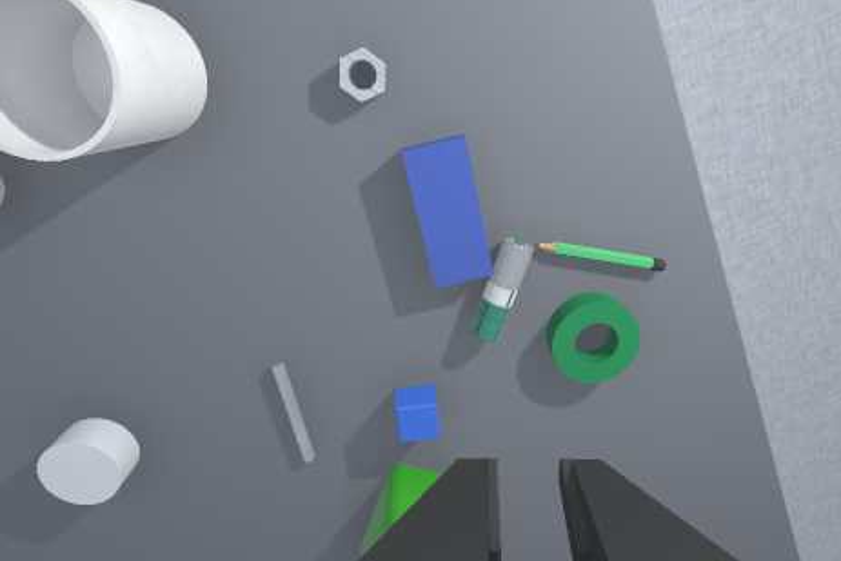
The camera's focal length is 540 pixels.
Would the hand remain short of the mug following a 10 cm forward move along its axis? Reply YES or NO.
YES

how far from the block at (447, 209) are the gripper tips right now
23.9 cm

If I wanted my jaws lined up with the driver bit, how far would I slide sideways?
Left: 14.4 cm

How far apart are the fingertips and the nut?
26.5 cm

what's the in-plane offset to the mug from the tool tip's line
Left: 23.9 cm and up: 6.5 cm

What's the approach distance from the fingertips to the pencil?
25.8 cm

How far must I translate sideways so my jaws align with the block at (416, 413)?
Left: 5.2 cm

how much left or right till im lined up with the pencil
Right: 7.6 cm

